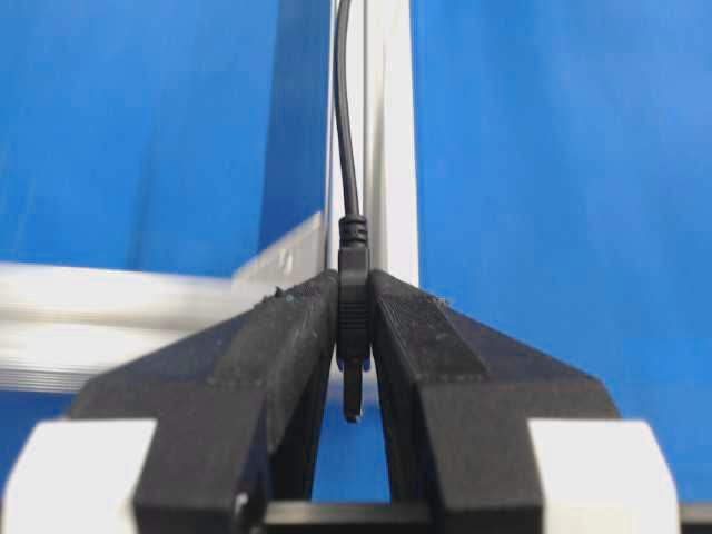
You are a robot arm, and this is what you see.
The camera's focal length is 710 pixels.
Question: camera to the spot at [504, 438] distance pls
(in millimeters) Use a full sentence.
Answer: The spot at [504, 438] has a depth from the camera of 67 mm.

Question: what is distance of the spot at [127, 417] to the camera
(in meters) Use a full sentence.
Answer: Relative to the camera, the spot at [127, 417] sits at a depth of 0.070 m.

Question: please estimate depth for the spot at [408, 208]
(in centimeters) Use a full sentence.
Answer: From the viewpoint of this photo, the spot at [408, 208] is 24.2 cm away.

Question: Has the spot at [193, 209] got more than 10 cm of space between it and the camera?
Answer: yes

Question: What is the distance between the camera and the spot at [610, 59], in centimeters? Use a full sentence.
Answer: The estimated depth of the spot at [610, 59] from the camera is 33.1 cm.

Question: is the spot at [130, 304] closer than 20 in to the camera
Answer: yes

